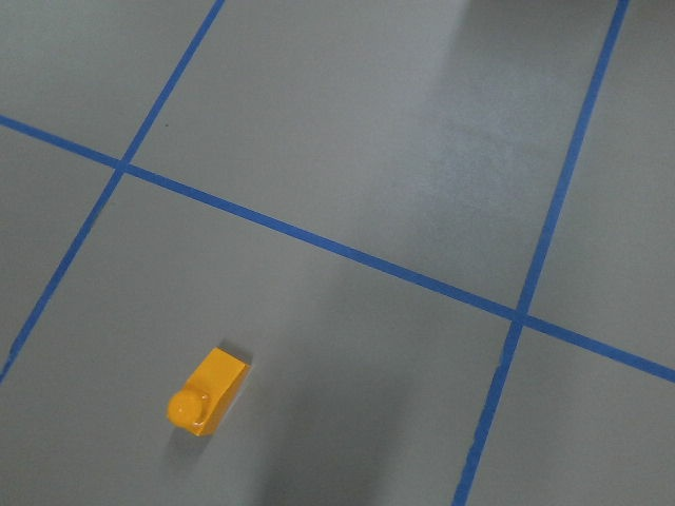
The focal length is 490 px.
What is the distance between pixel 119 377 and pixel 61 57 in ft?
1.16

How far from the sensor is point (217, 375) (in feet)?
1.29

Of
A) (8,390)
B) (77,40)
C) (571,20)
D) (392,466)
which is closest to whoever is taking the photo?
(392,466)

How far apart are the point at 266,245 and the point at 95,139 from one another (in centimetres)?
21.5

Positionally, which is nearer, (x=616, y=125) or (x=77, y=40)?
(x=616, y=125)

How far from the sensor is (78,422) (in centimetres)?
41.7

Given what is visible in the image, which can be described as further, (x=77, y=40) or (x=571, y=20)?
(x=77, y=40)

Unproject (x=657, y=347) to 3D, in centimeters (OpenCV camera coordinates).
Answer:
(26.7, 8.0, 40.4)

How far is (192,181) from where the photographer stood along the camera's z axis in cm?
47.5

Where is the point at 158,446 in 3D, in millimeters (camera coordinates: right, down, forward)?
(-150, 164, 408)

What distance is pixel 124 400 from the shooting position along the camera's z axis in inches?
16.54

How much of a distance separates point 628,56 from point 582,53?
0.04m

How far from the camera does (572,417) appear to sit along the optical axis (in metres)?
0.39

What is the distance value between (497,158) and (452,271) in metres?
0.12

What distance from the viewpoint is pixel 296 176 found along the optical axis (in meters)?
0.47

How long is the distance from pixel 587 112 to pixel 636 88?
5.6 cm

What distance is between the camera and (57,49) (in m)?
0.53

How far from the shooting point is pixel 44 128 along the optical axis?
50.3 centimetres

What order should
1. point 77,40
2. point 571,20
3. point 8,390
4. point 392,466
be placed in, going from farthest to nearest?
point 77,40 > point 571,20 > point 8,390 > point 392,466

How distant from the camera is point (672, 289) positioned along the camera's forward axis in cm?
41.7

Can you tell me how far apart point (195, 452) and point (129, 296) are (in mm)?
151

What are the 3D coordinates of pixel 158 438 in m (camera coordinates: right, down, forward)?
(-0.151, 0.158, 0.410)
